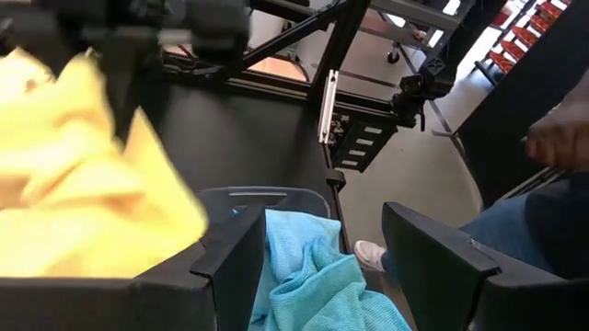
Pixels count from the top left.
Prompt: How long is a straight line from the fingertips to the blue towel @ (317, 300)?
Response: 193 millimetres

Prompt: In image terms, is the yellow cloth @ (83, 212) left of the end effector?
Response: yes

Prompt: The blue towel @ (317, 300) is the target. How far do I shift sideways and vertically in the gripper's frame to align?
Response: right 9 millimetres and down 152 millimetres

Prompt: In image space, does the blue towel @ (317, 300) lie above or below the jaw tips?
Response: below

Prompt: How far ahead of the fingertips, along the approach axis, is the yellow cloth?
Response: 29 millimetres

